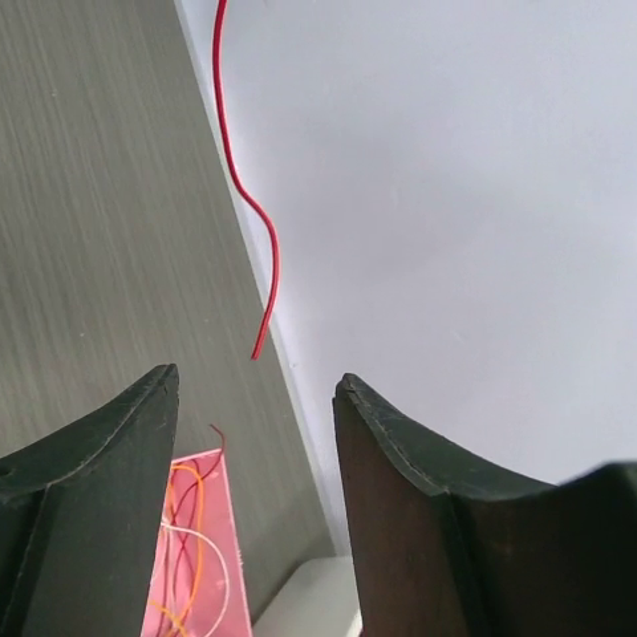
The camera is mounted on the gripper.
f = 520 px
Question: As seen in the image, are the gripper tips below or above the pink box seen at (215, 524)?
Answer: Above

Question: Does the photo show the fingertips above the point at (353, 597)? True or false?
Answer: True

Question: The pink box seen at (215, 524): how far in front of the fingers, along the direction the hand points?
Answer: 68 millimeters

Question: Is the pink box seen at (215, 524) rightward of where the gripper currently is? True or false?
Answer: False

